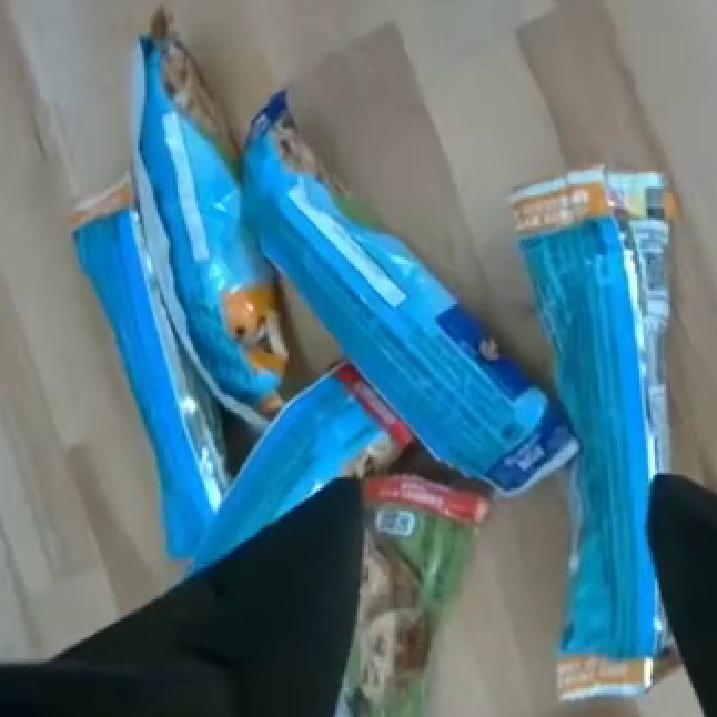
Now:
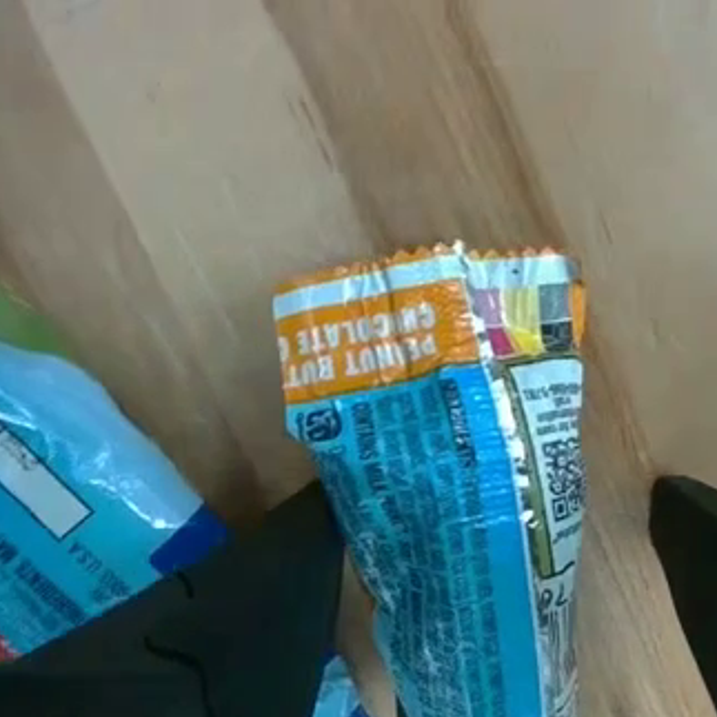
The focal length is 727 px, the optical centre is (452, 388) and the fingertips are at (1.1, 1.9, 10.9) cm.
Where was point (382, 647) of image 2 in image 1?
[552, 369]
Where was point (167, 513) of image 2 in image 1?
[443, 298]
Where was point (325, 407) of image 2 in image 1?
[533, 235]
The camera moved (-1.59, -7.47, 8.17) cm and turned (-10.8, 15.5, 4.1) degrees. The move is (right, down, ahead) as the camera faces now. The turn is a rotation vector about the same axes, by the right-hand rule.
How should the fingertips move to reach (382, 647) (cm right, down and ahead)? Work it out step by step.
Match in image 1: (552, 369)
Lens distortion: small
Without the rotation = (552, 369) rotated by (10.8, -15.5, -4.1) degrees = (347, 229)
Shift in y = 229 - 647 = -418 px
Pixels from centre = 229 - 388 = -159 px
Depth = (focal length * move down - pixels from centre * move ahead) / shift = (727 * (-7.47) - (-159) * 8.17) / (-418) = (-5430.69 - (-1299.03)) / (-418) = -4131.66 / (-418) = 9.9 cm
Right of the camera = (x - centre x) * depth / focal length = (382 - 452) * 9.9 / 727 = -1.0 cm
Down from the camera = (y - centre y) * depth / focal length = (647 - 388) * 9.9 / 727 = 3.5 cm
From the fingertips = (right, down, depth) - fingertips = (-1.0, 3.5, 9.9) - (1.1, 1.9, 10.9) = (-2.1, 1.6, -1.0) cm
If I closed now, would that point be between the fingertips? maybe
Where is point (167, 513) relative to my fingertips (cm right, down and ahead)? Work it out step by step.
Match in image 1: (443, 298)
Lens distortion: small
Without the rotation = (443, 298) rotated by (10.8, -15.5, -4.1) degrees = (223, 154)
Shift in y = 154 - 513 = -359 px
Pixels from centre = 154 - 388 = -234 px
Depth = (focal length * move down - pixels from centre * move ahead) / shift = (727 * (-7.47) - (-234) * 8.17) / (-359) = (-5430.69 - (-1911.78)) / (-359) = -3518.91 / (-359) = 9.8 cm
Right of the camera = (x - centre x) * depth / focal length = (167 - 452) * 9.8 / 727 = -3.8 cm
Down from the camera = (y - centre y) * depth / focal length = (513 - 388) * 9.8 / 727 = 1.7 cm
From the fingertips = (right, down, depth) - fingertips = (-3.8, 1.7, 9.8) - (1.1, 1.9, 10.9) = (-4.9, -0.2, -1.1) cm
If I closed now, would that point be between the fingertips? maybe
